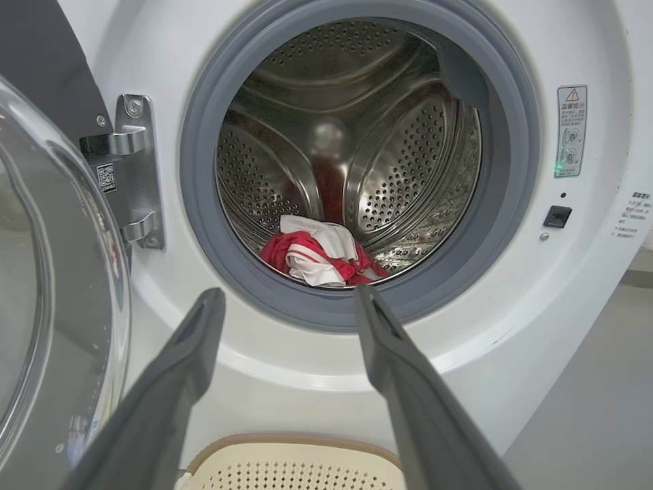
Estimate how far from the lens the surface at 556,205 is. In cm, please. 32.0 cm.
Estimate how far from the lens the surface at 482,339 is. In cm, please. 37.7 cm.
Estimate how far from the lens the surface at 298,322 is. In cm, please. 35.6 cm.
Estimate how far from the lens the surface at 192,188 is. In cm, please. 27.6 cm.
